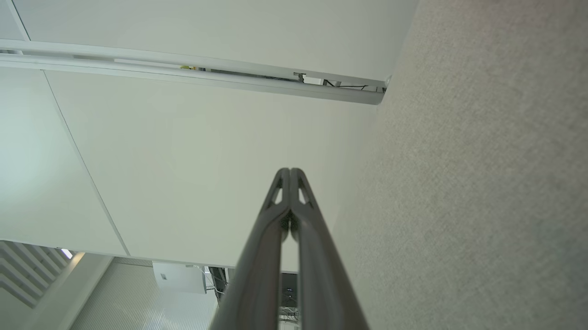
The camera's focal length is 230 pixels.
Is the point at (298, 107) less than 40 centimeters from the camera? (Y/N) N
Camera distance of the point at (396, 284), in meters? approx. 0.25 meters
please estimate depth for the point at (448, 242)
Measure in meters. approx. 0.18 meters
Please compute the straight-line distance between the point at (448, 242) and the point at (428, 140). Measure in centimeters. approx. 10 centimeters
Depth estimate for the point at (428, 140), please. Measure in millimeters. approx. 219 millimeters
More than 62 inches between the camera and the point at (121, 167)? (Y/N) N
